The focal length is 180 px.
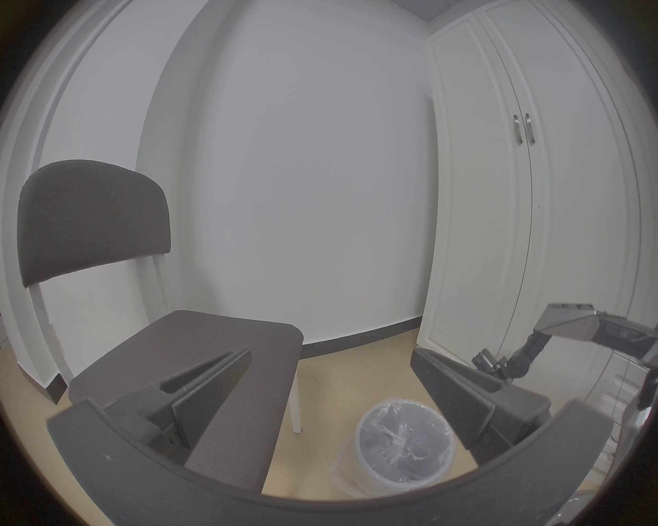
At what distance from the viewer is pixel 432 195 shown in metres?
0.929

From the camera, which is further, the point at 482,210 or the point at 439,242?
the point at 439,242

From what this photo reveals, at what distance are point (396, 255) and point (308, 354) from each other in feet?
2.278

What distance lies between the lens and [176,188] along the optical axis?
0.491 meters

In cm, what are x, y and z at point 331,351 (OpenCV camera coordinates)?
(1.1, 47.0, 89.3)

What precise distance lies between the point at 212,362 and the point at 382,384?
84.1 centimetres

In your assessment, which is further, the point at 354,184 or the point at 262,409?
the point at 354,184

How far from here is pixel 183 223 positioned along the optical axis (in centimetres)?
53.8

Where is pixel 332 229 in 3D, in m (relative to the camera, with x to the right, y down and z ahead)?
(0.010, -0.150, 0.757)

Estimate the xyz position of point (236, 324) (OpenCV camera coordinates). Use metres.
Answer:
(-0.213, 0.139, 0.361)

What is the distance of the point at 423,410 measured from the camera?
1.116 ft

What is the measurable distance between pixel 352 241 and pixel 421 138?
0.762 meters

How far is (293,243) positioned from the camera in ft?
2.336

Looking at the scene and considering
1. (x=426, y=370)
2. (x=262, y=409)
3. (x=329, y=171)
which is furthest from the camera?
(x=329, y=171)

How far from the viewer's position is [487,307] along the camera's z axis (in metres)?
0.499

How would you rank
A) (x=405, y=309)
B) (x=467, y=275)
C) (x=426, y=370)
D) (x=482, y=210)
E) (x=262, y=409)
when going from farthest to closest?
(x=405, y=309) → (x=467, y=275) → (x=482, y=210) → (x=262, y=409) → (x=426, y=370)

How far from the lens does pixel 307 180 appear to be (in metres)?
0.674

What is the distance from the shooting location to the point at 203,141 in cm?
49.7

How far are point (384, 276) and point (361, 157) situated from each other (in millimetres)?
601

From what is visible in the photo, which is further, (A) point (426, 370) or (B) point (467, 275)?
(B) point (467, 275)

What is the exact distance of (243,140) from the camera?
551mm

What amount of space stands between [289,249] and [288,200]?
19.4cm

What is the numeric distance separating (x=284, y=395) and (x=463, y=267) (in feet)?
2.402
